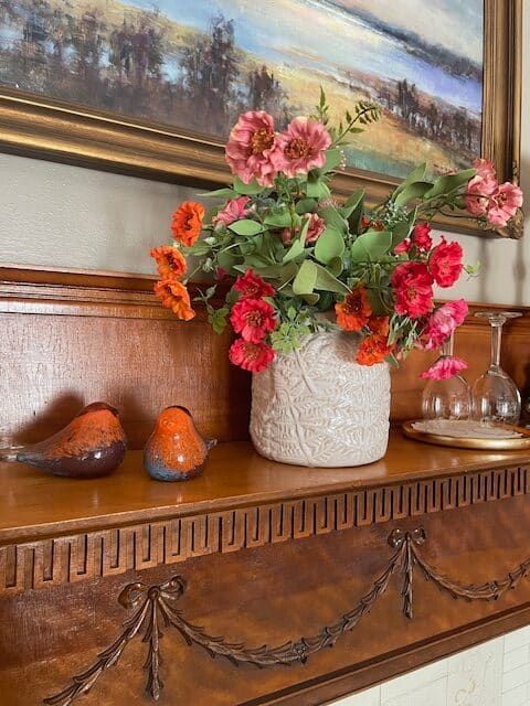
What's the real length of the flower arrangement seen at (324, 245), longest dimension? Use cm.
39.4 centimeters
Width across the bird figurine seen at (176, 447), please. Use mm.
66 millimeters
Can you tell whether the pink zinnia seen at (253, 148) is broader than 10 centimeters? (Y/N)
N
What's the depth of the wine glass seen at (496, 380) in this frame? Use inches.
53.9 inches
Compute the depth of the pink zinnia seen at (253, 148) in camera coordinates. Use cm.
100.4 centimeters
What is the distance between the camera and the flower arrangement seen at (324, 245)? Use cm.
107.6 centimeters
